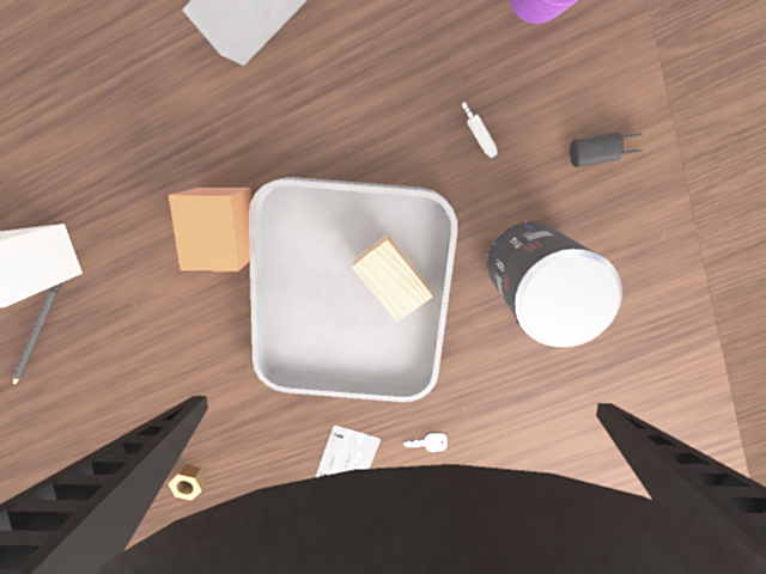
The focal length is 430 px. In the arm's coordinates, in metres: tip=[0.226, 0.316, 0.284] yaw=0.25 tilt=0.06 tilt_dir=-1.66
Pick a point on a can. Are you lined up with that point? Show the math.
Can: at (553, 284)
Where the gripper would land: (397, 216)
Offset right in the picture ≈ 0.108 m
Offset up in the picture ≈ -0.025 m
Picture right, in the arm's axes = (cos(yaw), sin(yaw)) = (cos(0.25), sin(0.25)) = (0.969, 0.247)
Picture up, in the arm's axes = (-sin(yaw), cos(yaw)) = (-0.247, 0.969)
Move = offset right · picture right + offset up · picture up = 0.108 · (0.969, 0.247) + (-0.025) · (-0.247, 0.969) = (0.111, 0.002) m
Target = tip + move = (0.226, 0.316) + (0.111, 0.002) = (0.337, 0.318) m
Length of the move = √(0.111² + 0.002²) = 0.111 m
Lined up (within 0.02 m)? 0.111 ≥ 0.02, so no
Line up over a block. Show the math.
Block: at (391, 276)
Where the gripper would land: (397, 216)
Offset right in the picture ≈ -0.004 m
Offset up in the picture ≈ -0.048 m
Picture right, in the arm's axes = (cos(yaw), sin(yaw)) = (cos(0.25), sin(0.25)) = (0.969, 0.247)
Picture up, in the arm's axes = (-sin(yaw), cos(yaw)) = (-0.247, 0.969)
Move = offset right · picture right + offset up · picture up = -0.004 · (0.969, 0.247) + (-0.048) · (-0.247, 0.969) = (0.008, -0.048) m
Target = tip + move = (0.226, 0.316) + (0.008, -0.048) = (0.234, 0.268) m
Length of the move = √(0.008² + (-0.048)²) = 0.049 m
Lined up to begin with (within 0.02 m)? 0.049 ≥ 0.02, so no
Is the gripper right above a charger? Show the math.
Charger: at (599, 148)
Where the gripper would land: (397, 216)
Offset right in the picture ≈ 0.163 m
Offset up in the picture ≈ 0.064 m
Picture right, in the arm's axes = (cos(yaw), sin(yaw)) = (cos(0.25), sin(0.25)) = (0.969, 0.247)
Picture up, in the arm's axes = (-sin(yaw), cos(yaw)) = (-0.247, 0.969)
Move = offset right · picture right + offset up · picture up = 0.163 · (0.969, 0.247) + 0.064 · (-0.247, 0.969) = (0.142, 0.102) m
Target = tip + move = (0.226, 0.316) + (0.142, 0.102) = (0.368, 0.418) m
Length of the move = √(0.142² + 0.102²) = 0.175 m
Lined up (within 0.02 m)? 0.175 ≥ 0.02, so no
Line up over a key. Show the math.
Key: at (430, 441)
Where the gripper would land: (397, 216)
Offset right in the picture ≈ 0.043 m
Offset up in the picture ≈ -0.246 m
Picture right, in the arm's axes = (cos(yaw), sin(yaw)) = (cos(0.25), sin(0.25)) = (0.969, 0.247)
Picture up, in the arm's axes = (-sin(yaw), cos(yaw)) = (-0.247, 0.969)
Move = offset right · picture right + offset up · picture up = 0.043 · (0.969, 0.247) + (-0.246) · (-0.247, 0.969) = (0.102, -0.228) m
Target = tip + move = (0.226, 0.316) + (0.102, -0.228) = (0.328, 0.088) m
Length of the move = √(0.102² + (-0.228)²) = 0.250 m
Lined up to begin with (within 0.02 m)? 0.250 ≥ 0.02, so no
